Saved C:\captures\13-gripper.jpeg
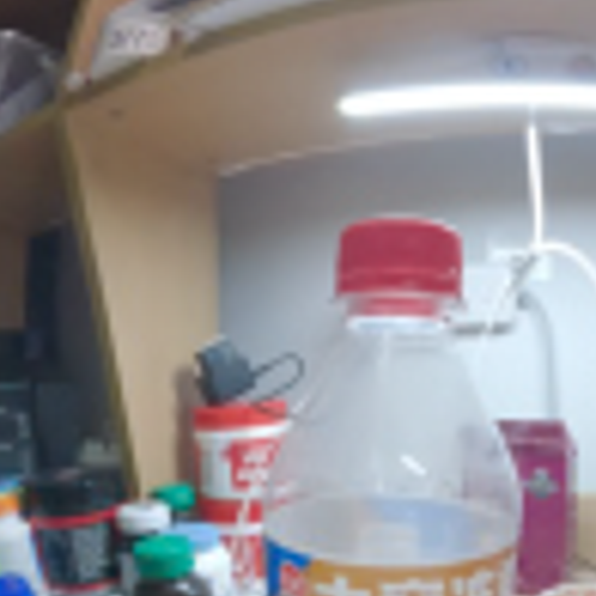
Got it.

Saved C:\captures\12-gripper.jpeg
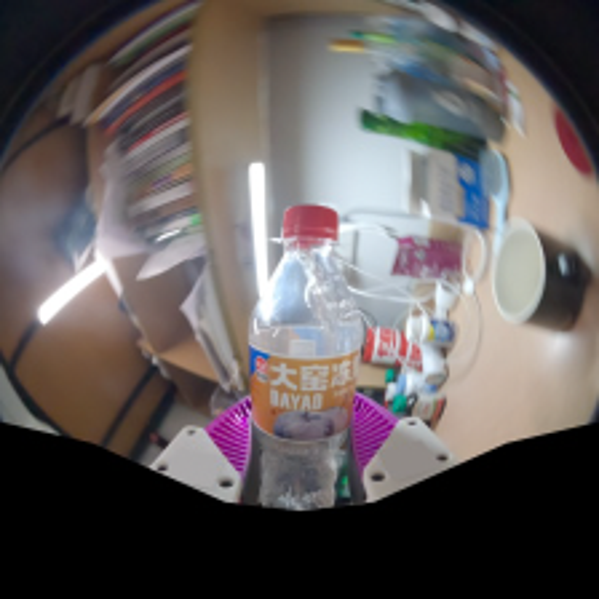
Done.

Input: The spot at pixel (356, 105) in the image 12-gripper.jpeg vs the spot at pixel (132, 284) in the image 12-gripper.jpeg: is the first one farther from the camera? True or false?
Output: False.
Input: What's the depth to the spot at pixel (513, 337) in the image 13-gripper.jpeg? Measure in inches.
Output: Around 24.0 inches.
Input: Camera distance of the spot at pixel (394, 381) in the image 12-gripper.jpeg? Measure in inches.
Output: Around 22.4 inches.
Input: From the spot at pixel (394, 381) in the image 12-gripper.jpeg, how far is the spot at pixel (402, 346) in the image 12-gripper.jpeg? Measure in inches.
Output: Around 3.9 inches.
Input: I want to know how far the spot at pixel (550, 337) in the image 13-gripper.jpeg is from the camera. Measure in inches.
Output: Around 23.2 inches.
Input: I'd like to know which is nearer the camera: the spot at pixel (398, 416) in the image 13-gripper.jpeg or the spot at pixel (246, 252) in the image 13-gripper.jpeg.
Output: The spot at pixel (398, 416) in the image 13-gripper.jpeg.
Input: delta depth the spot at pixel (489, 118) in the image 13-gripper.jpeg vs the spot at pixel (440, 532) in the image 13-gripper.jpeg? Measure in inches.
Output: Around 15.9 inches.
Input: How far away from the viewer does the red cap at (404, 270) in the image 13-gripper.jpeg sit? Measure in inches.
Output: Around 4.0 inches.
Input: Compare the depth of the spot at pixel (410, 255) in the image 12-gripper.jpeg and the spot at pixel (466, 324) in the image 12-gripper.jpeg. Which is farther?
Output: The spot at pixel (410, 255) in the image 12-gripper.jpeg.
